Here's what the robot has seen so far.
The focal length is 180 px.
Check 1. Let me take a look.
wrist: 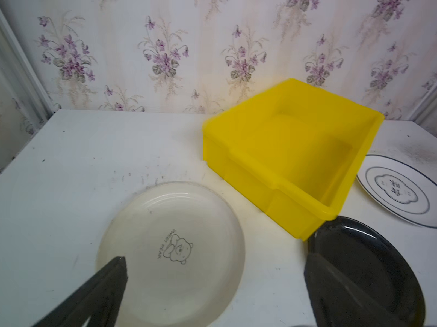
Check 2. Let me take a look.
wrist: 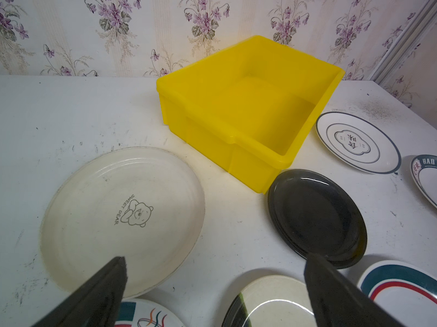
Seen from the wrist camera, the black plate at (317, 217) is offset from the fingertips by 16 cm right.
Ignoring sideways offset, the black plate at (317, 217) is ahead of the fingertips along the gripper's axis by 16 cm.
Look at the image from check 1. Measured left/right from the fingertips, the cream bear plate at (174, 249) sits 6 cm left.
